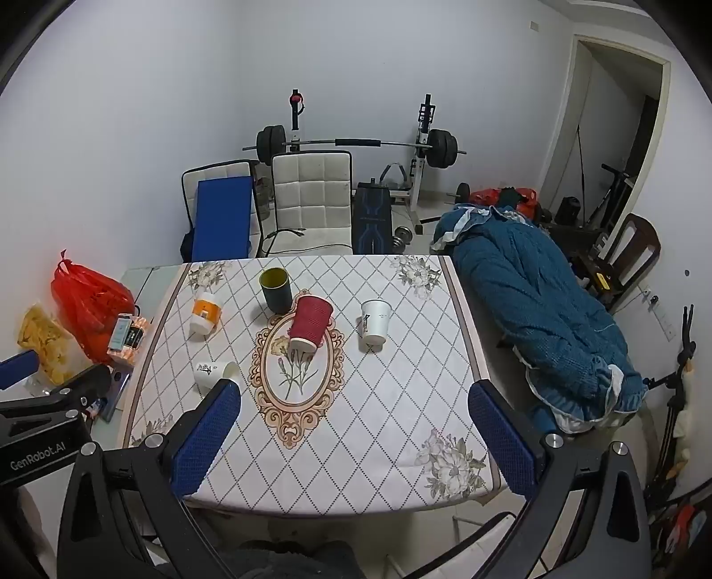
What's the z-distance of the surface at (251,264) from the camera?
Around 0.789 m.
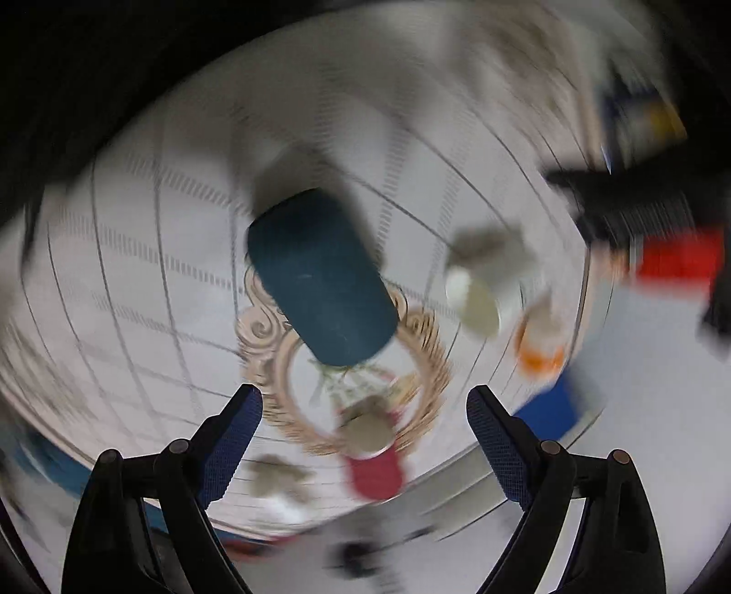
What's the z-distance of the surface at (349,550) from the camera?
Around 1.412 m.
